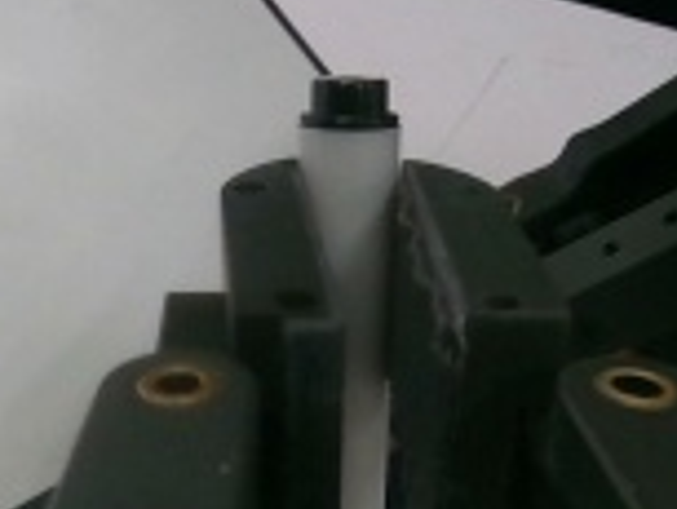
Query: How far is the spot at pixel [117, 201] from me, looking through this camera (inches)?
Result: ~8.9 inches
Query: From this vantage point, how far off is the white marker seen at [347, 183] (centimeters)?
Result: ~10.8 centimeters
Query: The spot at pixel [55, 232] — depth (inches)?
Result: ~8.3 inches
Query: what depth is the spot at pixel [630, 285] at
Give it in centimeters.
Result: ~15.9 centimeters
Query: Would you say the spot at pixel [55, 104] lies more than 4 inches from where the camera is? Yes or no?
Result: yes
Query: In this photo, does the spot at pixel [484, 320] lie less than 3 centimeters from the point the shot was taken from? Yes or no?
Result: no
